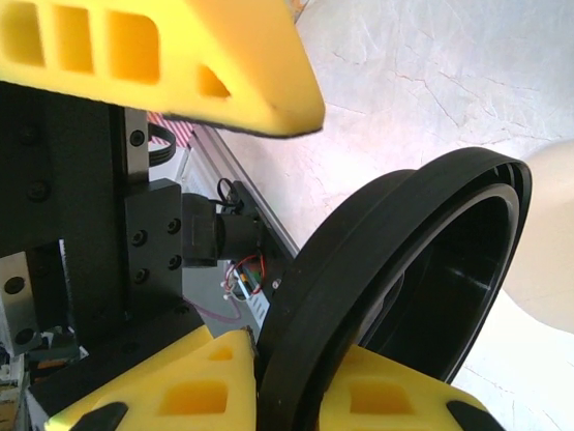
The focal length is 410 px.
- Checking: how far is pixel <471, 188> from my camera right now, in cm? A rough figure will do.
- Roughly 8 cm
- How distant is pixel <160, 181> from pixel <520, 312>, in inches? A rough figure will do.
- Roughly 11 in
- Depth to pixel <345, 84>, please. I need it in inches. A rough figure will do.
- Roughly 18 in
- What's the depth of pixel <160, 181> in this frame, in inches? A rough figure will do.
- Roughly 6 in
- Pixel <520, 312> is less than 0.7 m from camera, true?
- Yes
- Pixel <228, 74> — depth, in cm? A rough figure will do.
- Roughly 6 cm
